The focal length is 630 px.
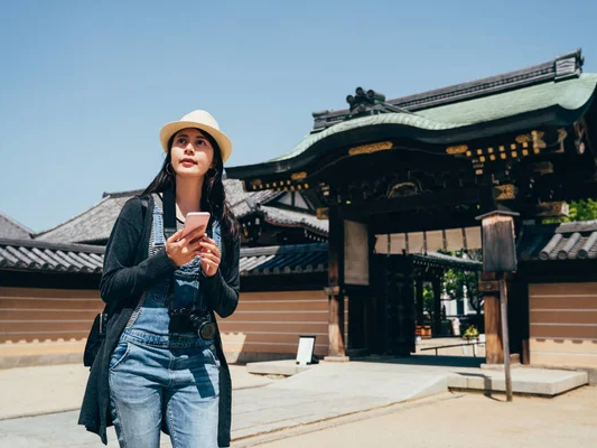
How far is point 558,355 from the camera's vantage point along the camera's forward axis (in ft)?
36.9

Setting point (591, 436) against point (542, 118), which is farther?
point (542, 118)

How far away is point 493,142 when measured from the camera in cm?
1032

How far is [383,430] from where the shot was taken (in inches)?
260

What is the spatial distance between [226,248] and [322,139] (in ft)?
30.7

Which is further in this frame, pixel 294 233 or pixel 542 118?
pixel 294 233

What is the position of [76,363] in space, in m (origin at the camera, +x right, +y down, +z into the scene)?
(-5.26, 3.30, 14.91)

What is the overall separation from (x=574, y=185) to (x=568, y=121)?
13.2ft

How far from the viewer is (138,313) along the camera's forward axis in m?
2.44

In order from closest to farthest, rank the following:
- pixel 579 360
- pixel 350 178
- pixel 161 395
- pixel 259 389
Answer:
pixel 161 395 < pixel 259 389 < pixel 579 360 < pixel 350 178

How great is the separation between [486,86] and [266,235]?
9.17 m

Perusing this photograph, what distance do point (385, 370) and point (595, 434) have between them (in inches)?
181

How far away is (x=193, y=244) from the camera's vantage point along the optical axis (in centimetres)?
233

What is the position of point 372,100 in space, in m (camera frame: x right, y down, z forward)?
(1.44, -2.41, 12.20)

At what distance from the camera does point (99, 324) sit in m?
2.51

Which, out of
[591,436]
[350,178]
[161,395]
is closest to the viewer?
[161,395]

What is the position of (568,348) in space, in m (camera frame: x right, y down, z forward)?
(4.81, 2.22, 11.15)

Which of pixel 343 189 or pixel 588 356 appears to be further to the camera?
pixel 343 189

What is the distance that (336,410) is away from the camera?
754cm

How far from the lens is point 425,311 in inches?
1482

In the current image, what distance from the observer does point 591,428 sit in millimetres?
6968

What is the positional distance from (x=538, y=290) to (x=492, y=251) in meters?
2.91

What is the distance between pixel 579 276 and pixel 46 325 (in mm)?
11286
